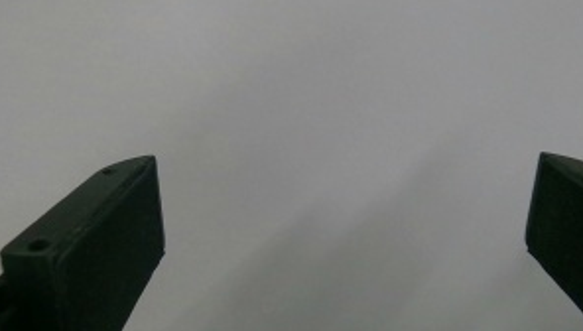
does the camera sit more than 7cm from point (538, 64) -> Yes
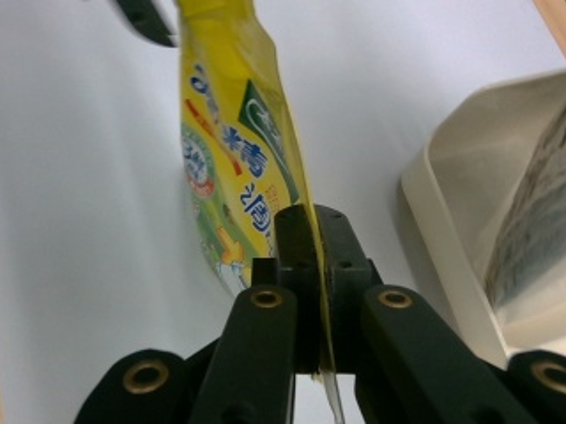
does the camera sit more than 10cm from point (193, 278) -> Yes
